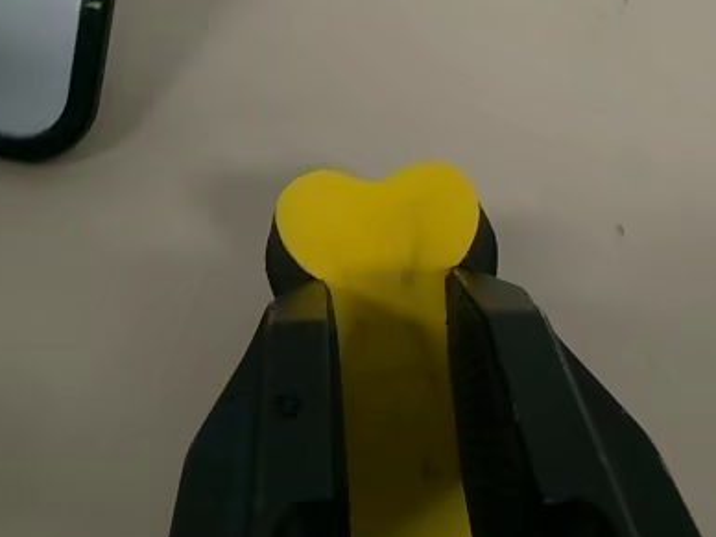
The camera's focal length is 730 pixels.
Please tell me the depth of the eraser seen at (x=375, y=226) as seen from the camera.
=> 10.1 cm
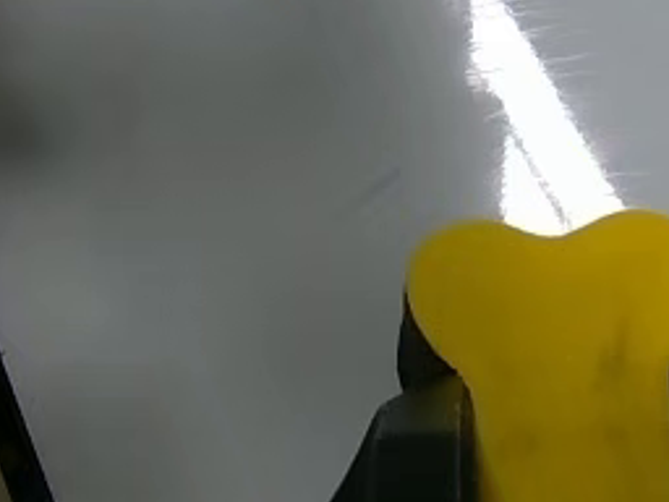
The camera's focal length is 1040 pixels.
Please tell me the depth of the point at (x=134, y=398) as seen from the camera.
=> 13.4 cm
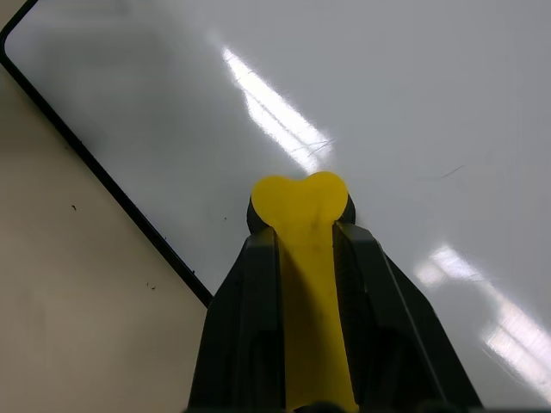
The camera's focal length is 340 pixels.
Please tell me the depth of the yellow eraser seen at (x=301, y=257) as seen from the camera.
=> 9.8 cm
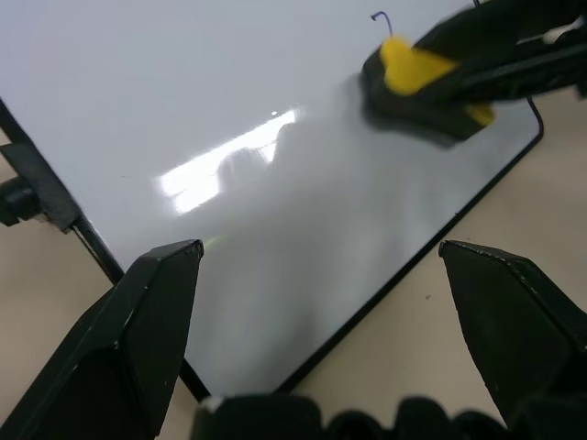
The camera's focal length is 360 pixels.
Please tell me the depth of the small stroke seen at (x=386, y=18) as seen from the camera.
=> 19.7 cm
